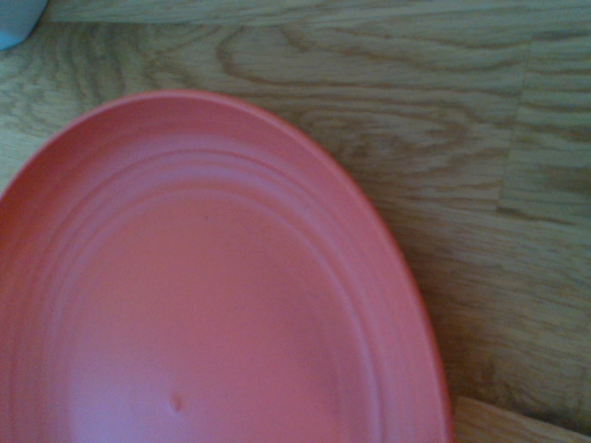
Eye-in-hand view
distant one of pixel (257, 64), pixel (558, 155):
Pixel (257, 64).
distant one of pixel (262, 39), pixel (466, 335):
Pixel (262, 39).
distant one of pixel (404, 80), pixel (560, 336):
Pixel (404, 80).
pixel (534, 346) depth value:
149 mm.
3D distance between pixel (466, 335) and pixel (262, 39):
120 mm.
